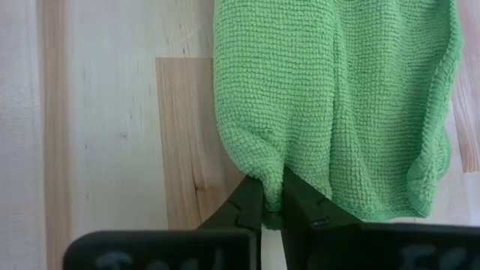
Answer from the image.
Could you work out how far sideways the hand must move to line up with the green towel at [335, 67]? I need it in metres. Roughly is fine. 0.03 to the right
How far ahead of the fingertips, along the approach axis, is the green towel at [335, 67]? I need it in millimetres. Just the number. 16
